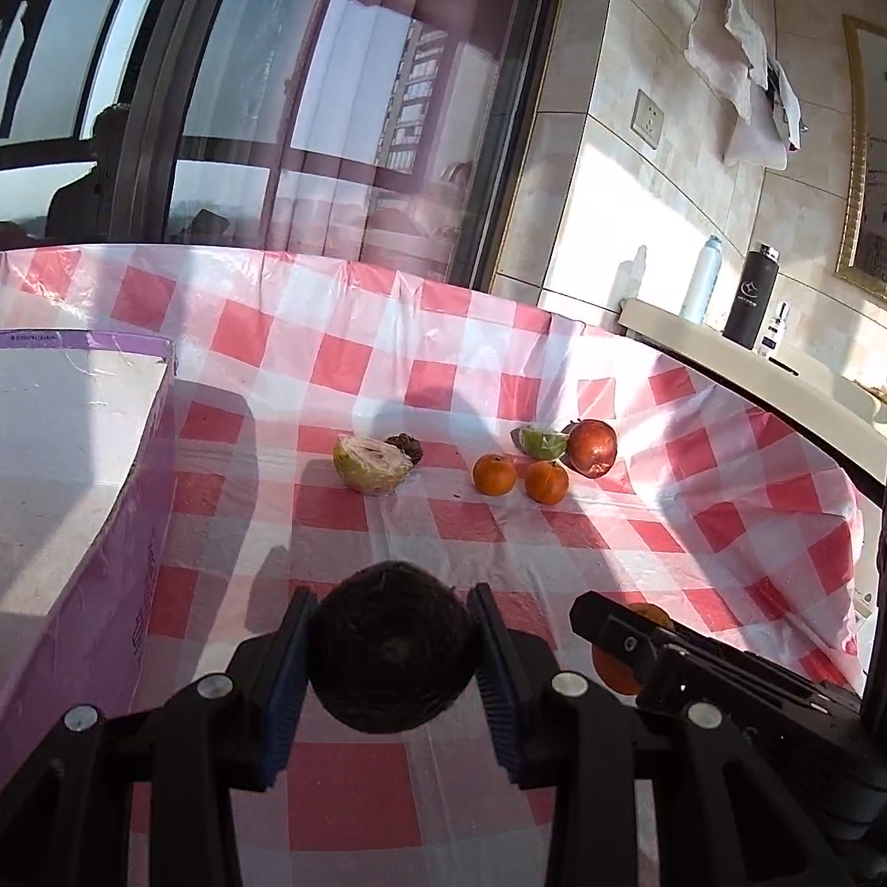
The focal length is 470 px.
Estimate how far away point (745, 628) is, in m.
0.333
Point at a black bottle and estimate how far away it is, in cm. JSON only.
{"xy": [751, 295], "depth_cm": 57.7}
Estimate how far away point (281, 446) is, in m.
0.429
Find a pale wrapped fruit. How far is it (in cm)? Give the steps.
Location: (371, 464)
Edge pixels: (334, 449), (402, 480)
Apparent size = sqrt((402 - 334)**2 + (480 - 449)**2) = 75 px
Actual size ~ 6.0 cm
Distance from the camera = focal length * actual size / apparent size = 470 * 6.0 / 75 = 37.6 cm
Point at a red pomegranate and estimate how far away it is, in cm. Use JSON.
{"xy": [593, 447], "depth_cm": 49.4}
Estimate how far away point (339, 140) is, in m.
0.587
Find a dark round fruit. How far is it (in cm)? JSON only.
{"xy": [390, 656], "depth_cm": 9.8}
